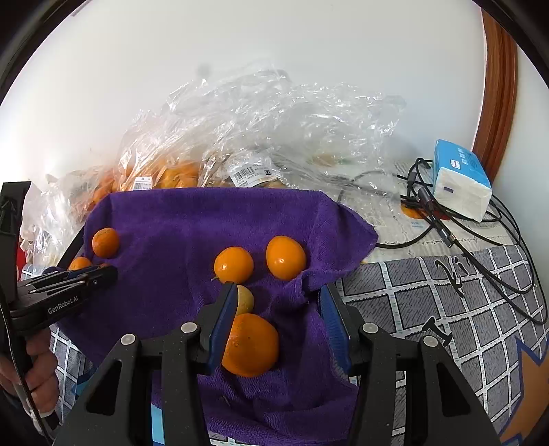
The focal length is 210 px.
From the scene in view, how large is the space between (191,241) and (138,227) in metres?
0.102

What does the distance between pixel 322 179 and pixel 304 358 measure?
203 millimetres

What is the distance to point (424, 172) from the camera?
11.00 inches

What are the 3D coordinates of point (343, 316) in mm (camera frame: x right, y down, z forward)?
(27, 35, 81)

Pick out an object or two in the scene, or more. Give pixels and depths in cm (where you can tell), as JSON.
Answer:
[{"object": "checked tablecloth", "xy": [446, 309], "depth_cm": 13.2}, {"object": "single small orange", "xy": [249, 345], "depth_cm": 10.8}, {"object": "pale yellow fruit", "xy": [245, 298], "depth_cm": 14.6}, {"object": "tissue pack", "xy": [460, 182]}]

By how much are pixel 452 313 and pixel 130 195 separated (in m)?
0.400

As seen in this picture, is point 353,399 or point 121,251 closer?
point 353,399

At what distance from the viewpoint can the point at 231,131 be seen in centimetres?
26.7

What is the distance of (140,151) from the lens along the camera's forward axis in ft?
0.910

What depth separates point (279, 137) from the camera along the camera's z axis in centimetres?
25.3

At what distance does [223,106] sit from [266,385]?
0.331 metres

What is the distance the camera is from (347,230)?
0.190 meters

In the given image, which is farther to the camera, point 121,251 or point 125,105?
point 125,105

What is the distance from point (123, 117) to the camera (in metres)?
0.284

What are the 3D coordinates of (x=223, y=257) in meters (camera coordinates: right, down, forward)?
(-0.044, 0.019, 0.165)

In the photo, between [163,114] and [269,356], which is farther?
[163,114]

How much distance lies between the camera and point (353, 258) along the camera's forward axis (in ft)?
0.580

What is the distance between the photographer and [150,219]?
24.3 centimetres
